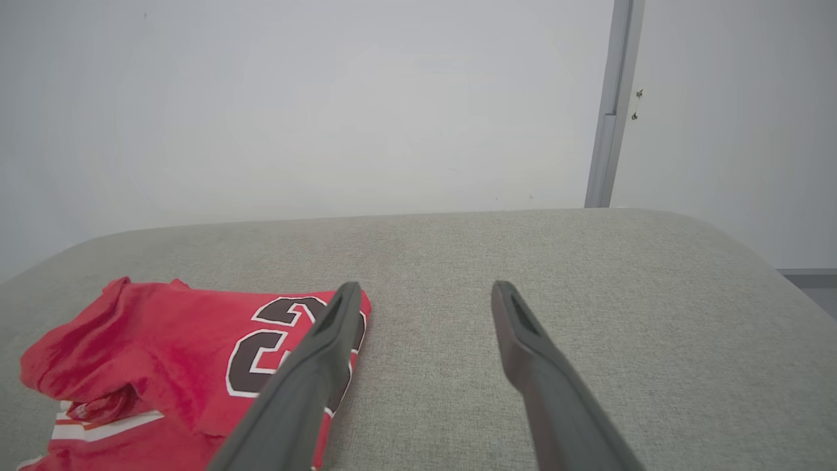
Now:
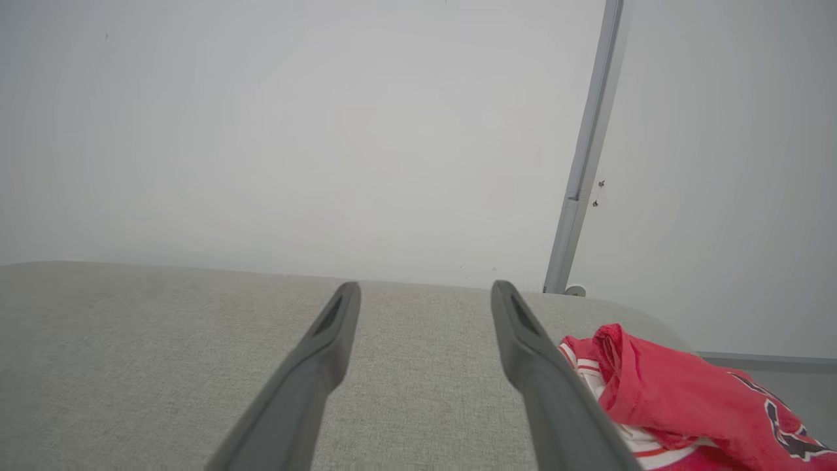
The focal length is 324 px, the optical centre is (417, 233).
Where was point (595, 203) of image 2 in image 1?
[634, 115]
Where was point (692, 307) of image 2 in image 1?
[747, 218]
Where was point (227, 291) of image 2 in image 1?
[285, 226]
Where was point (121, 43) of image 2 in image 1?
[157, 17]
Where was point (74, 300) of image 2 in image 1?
[158, 246]
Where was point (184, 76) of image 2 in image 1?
[217, 40]
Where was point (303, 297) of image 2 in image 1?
[351, 224]
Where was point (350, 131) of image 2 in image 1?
[376, 69]
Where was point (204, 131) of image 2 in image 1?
[243, 90]
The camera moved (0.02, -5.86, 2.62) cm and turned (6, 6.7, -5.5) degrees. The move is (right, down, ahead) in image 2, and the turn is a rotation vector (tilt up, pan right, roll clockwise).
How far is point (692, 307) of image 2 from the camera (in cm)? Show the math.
In image 1: (747, 218)
Lens distortion: too large to triangulate
Depth by eye ≈ 67.7 cm
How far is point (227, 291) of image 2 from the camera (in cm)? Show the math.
In image 1: (285, 226)
Lens distortion: small
Corrected for the turn = (285, 226) rotated by (-6, -6.7, 5.5) degrees = (238, 245)
Parallax in y = 245 - 291 = -46 px
Pixels from centre = 245 - 233 = 12 px
Depth = (focal length × move down - pixels from centre × move ahead) / parallax = (324 × (-5.86) - 12 × 2.62) / (-46) = (-1898.64 - 31.44) / (-46) = -1930.08 / (-46) = 42.0 cm
